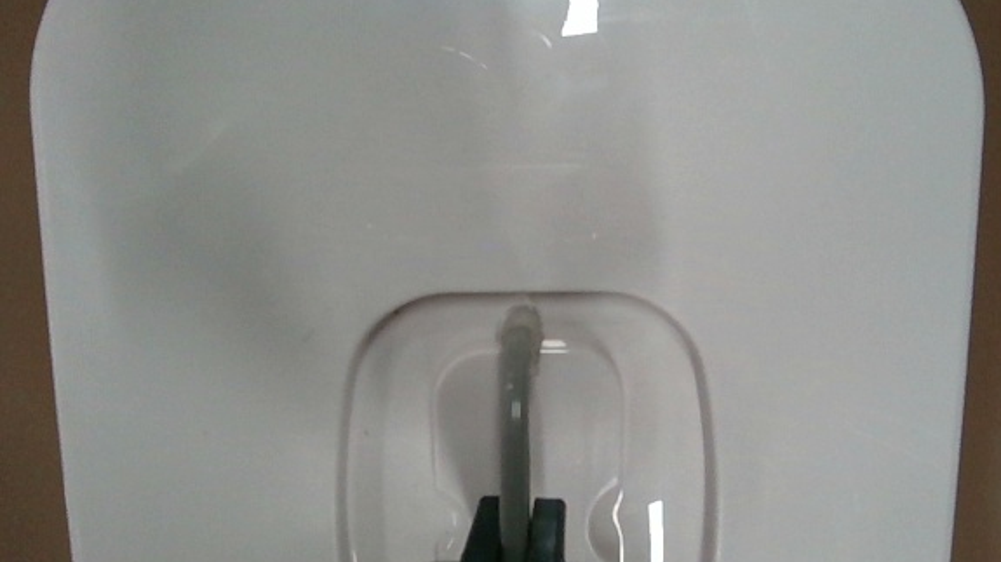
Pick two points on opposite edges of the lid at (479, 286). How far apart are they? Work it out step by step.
Actual span ≈ 22.6 cm
Edges: (46, 273), (972, 302)
Span in the image = √((972 - 46)² + (302 - 273)²) = 926 px
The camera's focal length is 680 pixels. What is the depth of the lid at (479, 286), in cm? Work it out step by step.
Distance = focal length × actual span / span in the image = 680 × 22.6 / 926 = 16.6 cm
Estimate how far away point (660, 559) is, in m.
0.17
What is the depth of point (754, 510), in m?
0.17
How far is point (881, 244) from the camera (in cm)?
16.6
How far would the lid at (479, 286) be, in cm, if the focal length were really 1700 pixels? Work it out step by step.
Distance = focal length × actual span / span in the image = 1700 × 22.6 / 926 = 41.5 cm
